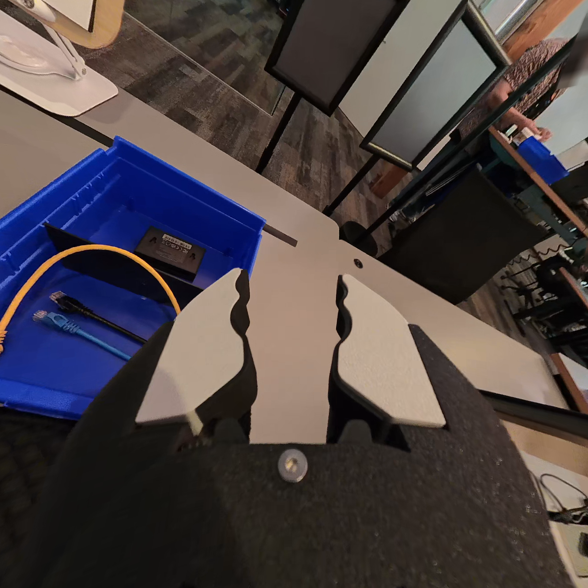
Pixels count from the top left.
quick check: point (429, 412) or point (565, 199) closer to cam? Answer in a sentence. Looking at point (429, 412) and point (565, 199), the camera sits closer to point (429, 412).
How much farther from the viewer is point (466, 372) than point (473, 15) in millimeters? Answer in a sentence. Seen from the camera, point (466, 372) lies further off than point (473, 15) by about 241 millimetres.
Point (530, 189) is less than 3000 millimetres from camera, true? yes
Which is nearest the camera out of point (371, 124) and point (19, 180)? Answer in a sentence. Out of point (371, 124) and point (19, 180), closest to the camera is point (19, 180).
